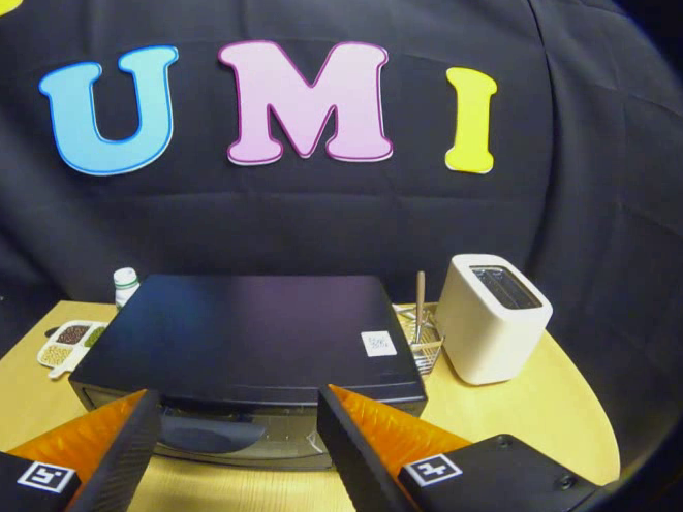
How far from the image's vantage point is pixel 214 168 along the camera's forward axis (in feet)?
2.138

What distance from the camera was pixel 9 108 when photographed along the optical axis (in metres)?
0.431

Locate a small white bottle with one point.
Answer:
[126,285]

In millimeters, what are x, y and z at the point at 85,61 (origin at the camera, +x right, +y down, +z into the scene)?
(-510, -509, 460)

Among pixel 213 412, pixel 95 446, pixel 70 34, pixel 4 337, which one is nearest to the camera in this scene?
pixel 95 446

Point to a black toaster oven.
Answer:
(247,337)

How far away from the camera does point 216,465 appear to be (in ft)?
1.023

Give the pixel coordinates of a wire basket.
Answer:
(428, 337)

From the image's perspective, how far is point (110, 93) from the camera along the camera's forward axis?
0.519 metres

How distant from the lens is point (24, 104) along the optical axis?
44.5 cm

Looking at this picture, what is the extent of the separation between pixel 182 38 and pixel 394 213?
651 mm

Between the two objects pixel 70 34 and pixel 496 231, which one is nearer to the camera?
pixel 70 34

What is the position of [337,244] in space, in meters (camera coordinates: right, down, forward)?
(-0.009, -0.031, 0.793)

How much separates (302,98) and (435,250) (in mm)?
523

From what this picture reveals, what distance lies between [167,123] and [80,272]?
470 mm

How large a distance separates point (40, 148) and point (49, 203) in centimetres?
16.2

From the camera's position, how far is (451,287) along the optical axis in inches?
22.71

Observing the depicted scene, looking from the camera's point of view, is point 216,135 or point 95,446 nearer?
point 95,446

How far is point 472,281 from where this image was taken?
1.659ft

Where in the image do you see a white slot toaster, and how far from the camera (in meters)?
[493,316], 0.431 meters

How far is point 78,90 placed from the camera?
479 mm
